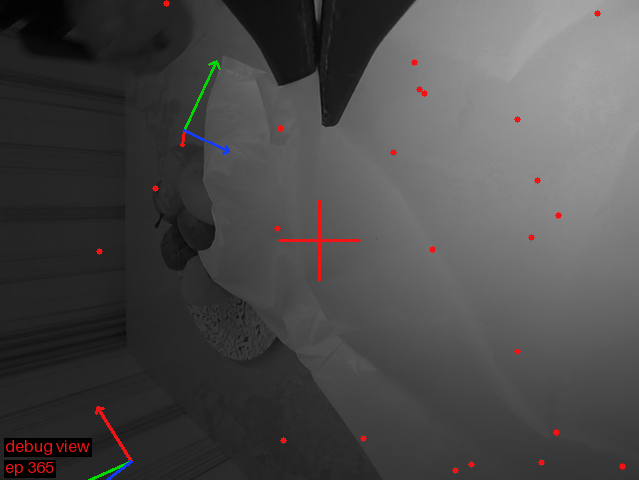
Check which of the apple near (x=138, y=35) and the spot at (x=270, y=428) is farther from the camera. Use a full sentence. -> From the camera's viewpoint, the farther of the apple near (x=138, y=35) and the spot at (x=270, y=428) is the spot at (x=270, y=428).
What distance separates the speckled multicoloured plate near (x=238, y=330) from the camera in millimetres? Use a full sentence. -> The scene depth at the speckled multicoloured plate near (x=238, y=330) is 473 mm.
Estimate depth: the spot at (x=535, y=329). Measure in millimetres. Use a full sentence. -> The spot at (x=535, y=329) lies at roughly 242 mm from the camera.
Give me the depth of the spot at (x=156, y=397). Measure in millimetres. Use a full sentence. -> Seen from the camera, the spot at (x=156, y=397) lies at a depth of 642 mm.
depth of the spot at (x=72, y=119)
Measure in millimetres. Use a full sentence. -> The camera is separated from the spot at (x=72, y=119) by 694 mm.
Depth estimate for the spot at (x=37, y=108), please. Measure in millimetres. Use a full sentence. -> The distance between the lens and the spot at (x=37, y=108) is 657 mm.
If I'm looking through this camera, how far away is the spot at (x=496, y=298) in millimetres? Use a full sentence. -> The spot at (x=496, y=298) is at a depth of 257 mm.
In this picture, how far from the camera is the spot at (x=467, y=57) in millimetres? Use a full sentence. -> The scene depth at the spot at (x=467, y=57) is 255 mm.
